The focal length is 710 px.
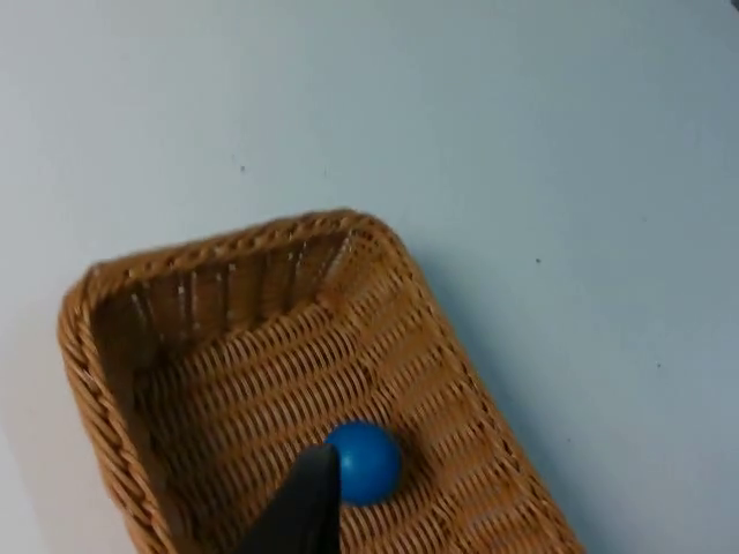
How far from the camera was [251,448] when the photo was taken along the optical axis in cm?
38.8

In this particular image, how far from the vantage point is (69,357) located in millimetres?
319

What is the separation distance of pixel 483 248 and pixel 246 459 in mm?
247

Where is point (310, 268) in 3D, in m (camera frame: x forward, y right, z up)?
(0.418, -0.038, 0.013)

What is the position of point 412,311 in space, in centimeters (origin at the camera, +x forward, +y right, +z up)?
(41.2, 2.3, -1.3)

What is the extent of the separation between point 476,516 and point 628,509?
0.442 ft

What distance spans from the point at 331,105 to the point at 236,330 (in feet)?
0.696

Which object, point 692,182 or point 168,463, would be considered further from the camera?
point 692,182

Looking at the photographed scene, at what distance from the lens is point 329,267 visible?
1.394 feet

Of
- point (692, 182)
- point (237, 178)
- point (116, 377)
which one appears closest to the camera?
point (116, 377)

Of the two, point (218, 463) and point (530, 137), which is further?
point (530, 137)

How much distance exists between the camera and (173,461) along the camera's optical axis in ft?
1.218

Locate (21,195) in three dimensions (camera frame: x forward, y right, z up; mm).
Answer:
(410, -202, 54)

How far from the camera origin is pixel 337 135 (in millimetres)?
528

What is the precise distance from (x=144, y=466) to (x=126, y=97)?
0.261 metres

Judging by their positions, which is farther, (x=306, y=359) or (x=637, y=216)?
(x=637, y=216)

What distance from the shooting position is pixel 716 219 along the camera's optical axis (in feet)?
2.195

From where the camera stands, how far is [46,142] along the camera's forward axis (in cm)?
43.0

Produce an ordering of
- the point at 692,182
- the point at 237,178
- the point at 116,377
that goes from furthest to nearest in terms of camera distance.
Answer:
the point at 692,182 → the point at 237,178 → the point at 116,377

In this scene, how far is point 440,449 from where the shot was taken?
0.412 m

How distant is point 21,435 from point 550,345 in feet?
1.133

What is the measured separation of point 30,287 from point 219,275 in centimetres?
10.7

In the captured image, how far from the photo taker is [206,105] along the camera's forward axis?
49.0 centimetres
